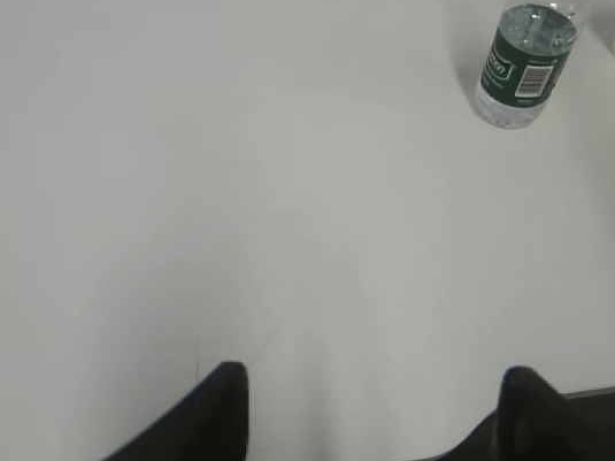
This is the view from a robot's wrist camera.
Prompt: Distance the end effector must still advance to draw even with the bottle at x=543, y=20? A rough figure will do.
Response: about 299 mm

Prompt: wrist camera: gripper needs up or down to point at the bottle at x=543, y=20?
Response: up

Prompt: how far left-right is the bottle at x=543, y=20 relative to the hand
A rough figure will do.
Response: right 110 mm

